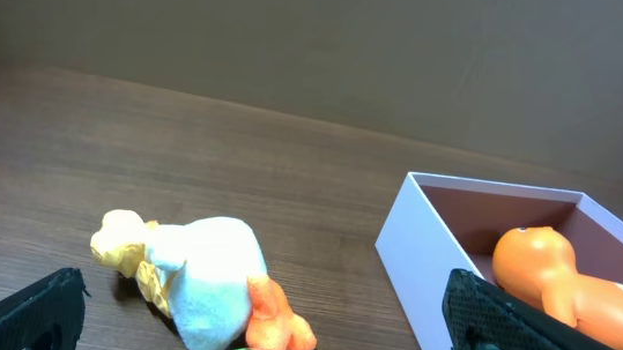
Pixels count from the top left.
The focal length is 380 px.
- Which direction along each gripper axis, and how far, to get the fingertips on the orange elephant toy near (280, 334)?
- Move the gripper 0.009 m to the right, 0.138 m down and 0.095 m forward.
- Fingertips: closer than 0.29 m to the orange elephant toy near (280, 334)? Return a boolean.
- True
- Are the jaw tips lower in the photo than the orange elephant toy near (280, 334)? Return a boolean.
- False.
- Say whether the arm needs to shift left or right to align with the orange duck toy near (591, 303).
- I'm going with right.
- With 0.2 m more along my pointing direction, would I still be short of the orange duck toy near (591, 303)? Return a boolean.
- False
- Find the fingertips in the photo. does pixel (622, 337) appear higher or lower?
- Pixel (622, 337) is lower in the photo.
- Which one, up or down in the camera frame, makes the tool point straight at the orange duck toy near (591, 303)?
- Needs to go down.
